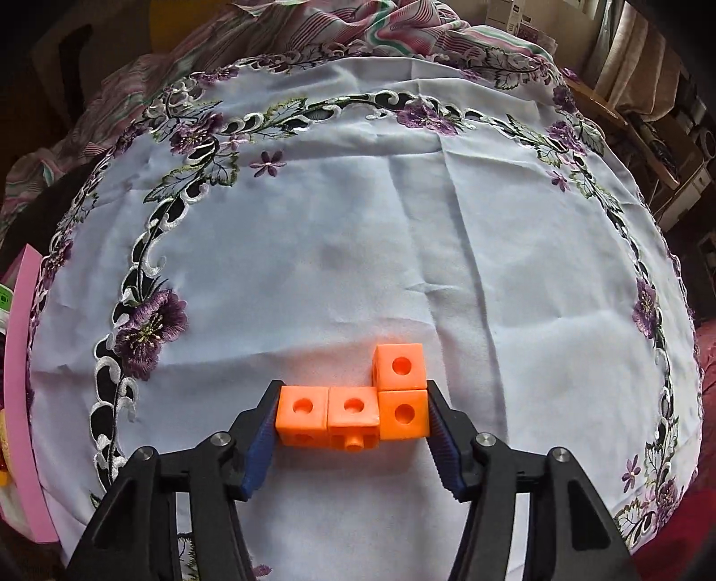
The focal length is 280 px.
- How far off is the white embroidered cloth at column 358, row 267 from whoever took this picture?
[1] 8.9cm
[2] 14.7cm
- [2]
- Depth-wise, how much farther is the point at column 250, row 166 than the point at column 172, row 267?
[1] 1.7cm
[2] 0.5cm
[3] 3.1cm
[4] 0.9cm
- [3]
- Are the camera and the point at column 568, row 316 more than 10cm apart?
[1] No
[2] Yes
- [2]
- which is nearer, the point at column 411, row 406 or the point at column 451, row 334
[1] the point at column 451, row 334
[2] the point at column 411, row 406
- [2]
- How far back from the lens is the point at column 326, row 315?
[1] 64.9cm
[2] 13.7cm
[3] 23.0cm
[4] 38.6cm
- [2]
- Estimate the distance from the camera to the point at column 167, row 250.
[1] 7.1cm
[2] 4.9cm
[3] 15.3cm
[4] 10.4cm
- [3]
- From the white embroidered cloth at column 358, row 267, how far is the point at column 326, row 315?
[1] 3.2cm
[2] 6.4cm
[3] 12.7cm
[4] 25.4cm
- [1]
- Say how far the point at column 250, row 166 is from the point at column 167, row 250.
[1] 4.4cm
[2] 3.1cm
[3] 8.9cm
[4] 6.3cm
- [3]
